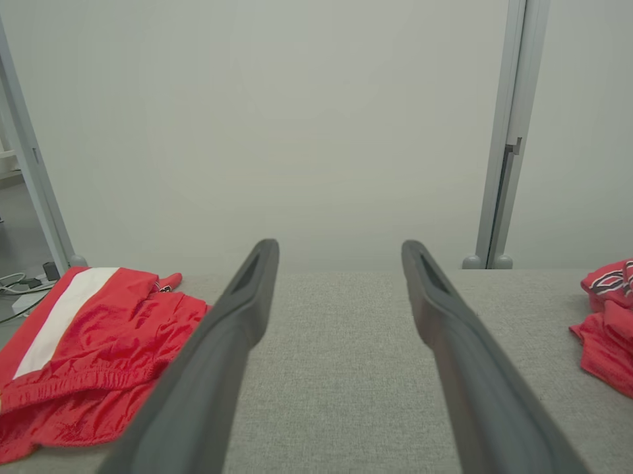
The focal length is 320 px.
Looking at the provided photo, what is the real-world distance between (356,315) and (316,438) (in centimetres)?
14.0

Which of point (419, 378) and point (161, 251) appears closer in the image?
point (419, 378)

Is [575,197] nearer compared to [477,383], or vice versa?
[477,383]

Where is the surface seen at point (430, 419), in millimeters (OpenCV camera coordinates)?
(81, 131, 224)

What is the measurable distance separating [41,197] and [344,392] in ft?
3.043

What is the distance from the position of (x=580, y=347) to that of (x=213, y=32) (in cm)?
71.9

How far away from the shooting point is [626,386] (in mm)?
214

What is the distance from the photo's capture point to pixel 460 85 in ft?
1.855

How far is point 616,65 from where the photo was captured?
0.507 metres

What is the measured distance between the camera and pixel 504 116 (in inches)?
22.74

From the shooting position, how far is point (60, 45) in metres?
0.638

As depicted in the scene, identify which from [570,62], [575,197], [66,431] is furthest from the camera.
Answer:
[575,197]

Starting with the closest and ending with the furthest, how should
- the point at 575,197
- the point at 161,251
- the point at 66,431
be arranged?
the point at 66,431 < the point at 575,197 < the point at 161,251

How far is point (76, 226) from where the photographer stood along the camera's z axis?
81.6 cm

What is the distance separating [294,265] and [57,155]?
0.575 meters

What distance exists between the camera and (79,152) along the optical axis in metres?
0.730

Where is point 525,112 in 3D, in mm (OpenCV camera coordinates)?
(395, -238, 567)

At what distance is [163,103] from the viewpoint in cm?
66.0

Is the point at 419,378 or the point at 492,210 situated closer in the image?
the point at 419,378

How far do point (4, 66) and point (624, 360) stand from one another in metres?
1.075

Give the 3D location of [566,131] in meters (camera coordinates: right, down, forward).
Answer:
(0.482, -0.204, 0.565)

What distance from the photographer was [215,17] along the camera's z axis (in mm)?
584

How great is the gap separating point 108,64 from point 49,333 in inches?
21.74
